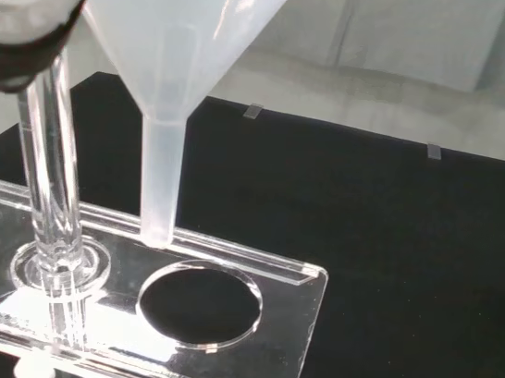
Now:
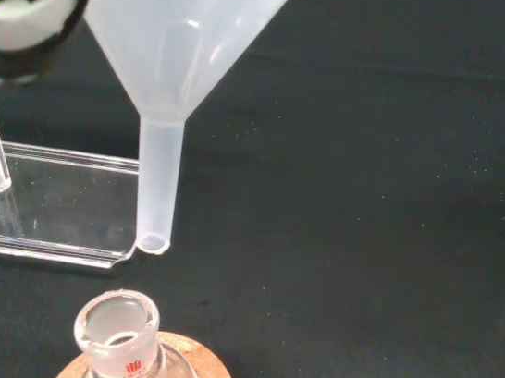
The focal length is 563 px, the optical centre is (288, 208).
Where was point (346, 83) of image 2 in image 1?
[466, 336]
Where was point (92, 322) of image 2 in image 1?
out of view
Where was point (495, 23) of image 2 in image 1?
out of view
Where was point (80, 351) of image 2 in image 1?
out of view
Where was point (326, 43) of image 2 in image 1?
[439, 267]
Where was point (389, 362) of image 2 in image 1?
out of view
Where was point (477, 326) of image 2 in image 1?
out of view
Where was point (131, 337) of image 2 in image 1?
out of view
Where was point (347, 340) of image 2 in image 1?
out of view
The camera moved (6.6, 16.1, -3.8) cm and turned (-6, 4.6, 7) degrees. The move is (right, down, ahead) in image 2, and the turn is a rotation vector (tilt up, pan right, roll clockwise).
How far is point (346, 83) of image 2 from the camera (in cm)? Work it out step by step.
In image 1: (466, 336)
Lens distortion: small
Without the rotation = (466, 336) rotated by (6, -4.6, -7) degrees = (425, 254)
Parallax in y = 254 − 83 = 171 px
Pixels from centre = 254 − 208 = 46 px
Depth = (focal length × move down − pixels from centre × move ahead) / parallax = (563 × 16.1 − 46 × (-3.8)) / 171 = (9064.3 − (-174.8)) / 171 = 9239.1 / 171 = 54.0 cm
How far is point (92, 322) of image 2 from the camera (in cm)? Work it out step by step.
In image 1: out of view, so can't triangulate
Depth by eye ≈ 19.0 cm
